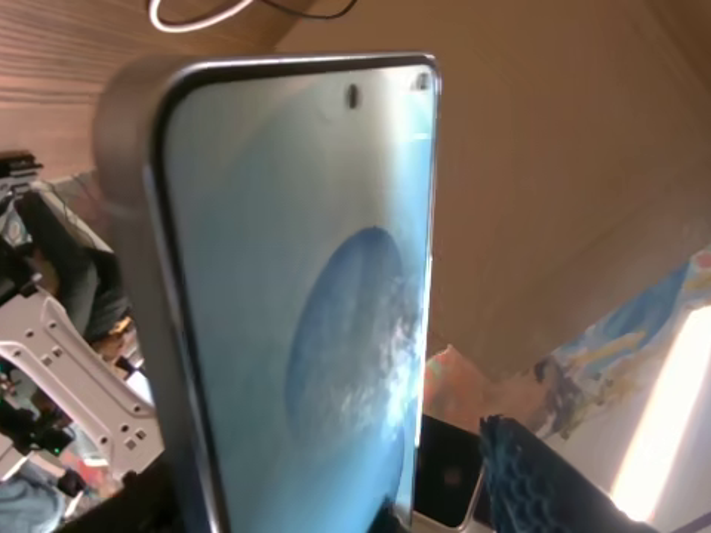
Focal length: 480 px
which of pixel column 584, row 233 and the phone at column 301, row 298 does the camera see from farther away pixel column 584, row 233
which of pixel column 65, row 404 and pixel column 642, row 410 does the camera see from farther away pixel column 642, row 410
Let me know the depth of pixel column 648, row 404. about 2.53 meters
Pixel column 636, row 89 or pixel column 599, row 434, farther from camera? pixel column 599, row 434
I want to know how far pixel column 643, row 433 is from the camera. about 2.50 meters
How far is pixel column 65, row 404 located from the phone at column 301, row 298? about 0.42 meters
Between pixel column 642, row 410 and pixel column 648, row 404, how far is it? about 0.05 meters
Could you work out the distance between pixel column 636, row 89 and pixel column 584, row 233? about 0.24 meters
